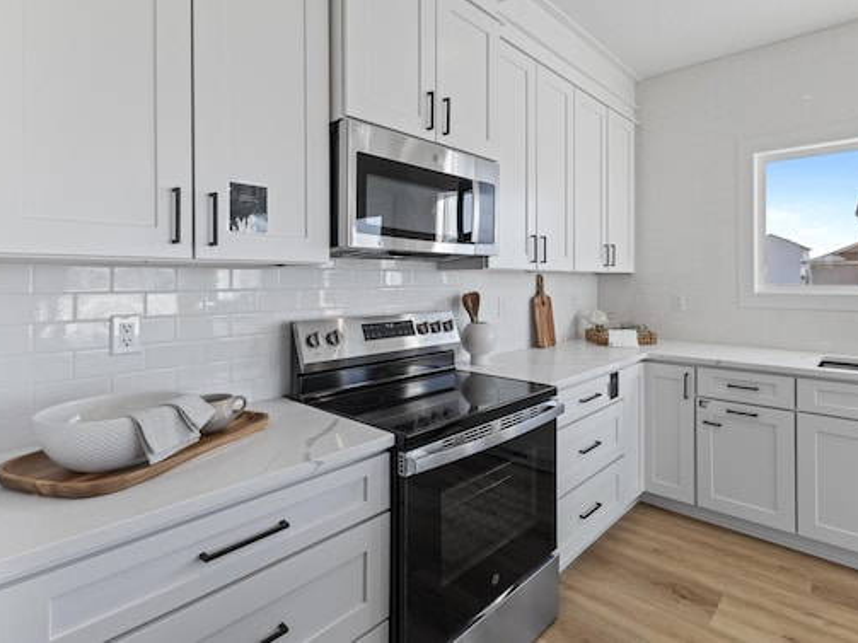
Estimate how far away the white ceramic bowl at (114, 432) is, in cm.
100.0
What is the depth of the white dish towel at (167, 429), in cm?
110.8
